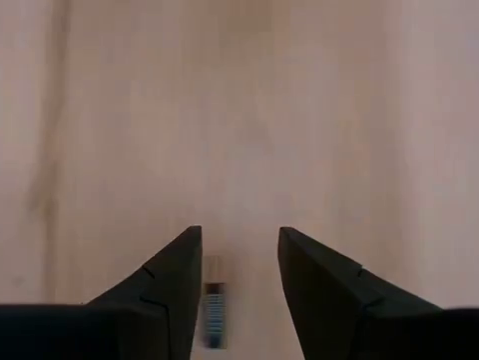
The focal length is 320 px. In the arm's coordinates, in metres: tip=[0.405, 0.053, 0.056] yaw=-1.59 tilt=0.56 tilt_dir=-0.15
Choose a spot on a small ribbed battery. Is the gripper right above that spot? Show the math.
Small ribbed battery: at (215, 310)
Where the gripper would land: (222, 239)
Offset right in the picture: about -0.004 m
Offset up in the picture: about -0.034 m
Picture right, in the arm's axes = (cos(yaw), sin(yaw)) = (cos(-1.59), sin(-1.59)) = (-0.019, -1.000)
Picture up, in the arm's axes = (-sin(yaw), cos(yaw)) = (1.000, -0.019)
Move = offset right * picture right + offset up * picture up = -0.004 * (-0.019, -1.000) + (-0.034) * (1.000, -0.019) = (-0.034, 0.005) m
New position = tip + move = (0.405, 0.053) + (-0.034, 0.005) = (0.371, 0.058) m
Length of the move = sqrt((-0.034)^2 + 0.005^2) = 0.034 m
Lined up (within 0.02 m)? 0.034 >= 0.02, so no
